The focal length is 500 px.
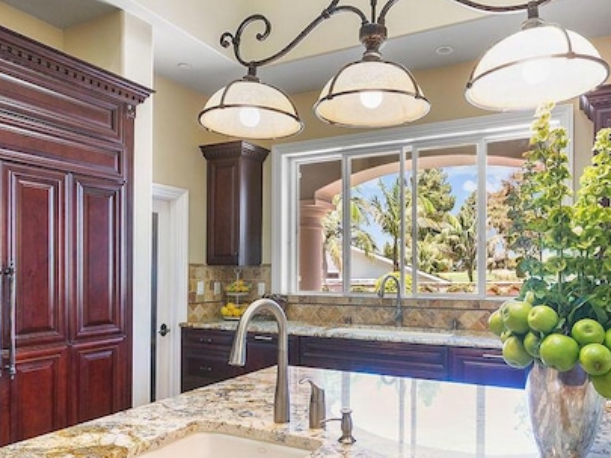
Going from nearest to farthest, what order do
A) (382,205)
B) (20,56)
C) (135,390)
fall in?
(20,56) < (135,390) < (382,205)

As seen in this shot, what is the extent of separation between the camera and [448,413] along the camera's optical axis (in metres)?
1.57

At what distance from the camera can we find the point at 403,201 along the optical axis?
14.2ft

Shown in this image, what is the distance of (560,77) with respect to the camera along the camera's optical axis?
1625 millimetres

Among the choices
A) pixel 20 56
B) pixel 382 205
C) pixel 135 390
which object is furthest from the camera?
pixel 382 205

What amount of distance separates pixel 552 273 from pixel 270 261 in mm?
3989

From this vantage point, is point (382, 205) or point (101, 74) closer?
point (101, 74)

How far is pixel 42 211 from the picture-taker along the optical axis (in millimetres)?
2940

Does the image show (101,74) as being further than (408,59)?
No

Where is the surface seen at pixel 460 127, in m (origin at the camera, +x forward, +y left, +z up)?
(3.96, -1.26, 0.82)

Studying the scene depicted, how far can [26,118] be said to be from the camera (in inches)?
114

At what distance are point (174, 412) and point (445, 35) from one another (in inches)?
119

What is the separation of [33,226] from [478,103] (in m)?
2.39

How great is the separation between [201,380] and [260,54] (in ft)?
9.09

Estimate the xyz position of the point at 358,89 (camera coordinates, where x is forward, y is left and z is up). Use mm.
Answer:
(1635, -176, 453)

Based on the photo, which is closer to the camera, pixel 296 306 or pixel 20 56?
pixel 20 56

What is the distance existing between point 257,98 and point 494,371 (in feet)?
7.54

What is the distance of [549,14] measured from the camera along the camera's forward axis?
3.17 metres

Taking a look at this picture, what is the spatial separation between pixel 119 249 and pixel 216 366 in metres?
1.48

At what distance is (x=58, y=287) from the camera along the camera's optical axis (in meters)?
3.01

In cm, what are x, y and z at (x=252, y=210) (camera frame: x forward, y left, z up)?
(484, 48, 17)

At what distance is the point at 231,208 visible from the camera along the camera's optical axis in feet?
15.5

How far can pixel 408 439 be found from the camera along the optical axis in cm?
133
